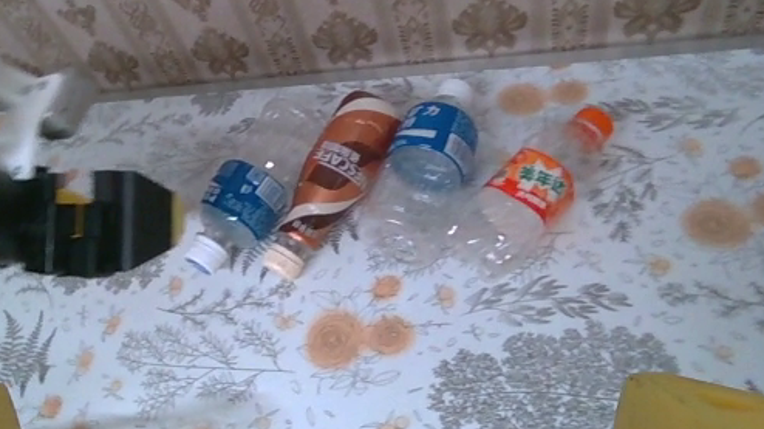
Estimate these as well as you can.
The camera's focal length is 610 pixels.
Supposing the image were spun a quarter turn four times, would the white-capped bottle at pixel x=248, y=195 lie to the left or right of the orange cap at pixel x=591, y=115?
Answer: left
Does nudging the brown bottle at pixel x=347, y=154 toward the right edge of the picture mean closing in on the orange cap at pixel x=591, y=115 sideways?
Answer: yes
A curtain is lowered over the photo from its top edge. Which of the orange cap at pixel x=591, y=115 or the white-capped bottle at pixel x=248, y=195 gets covered first?
Answer: the orange cap
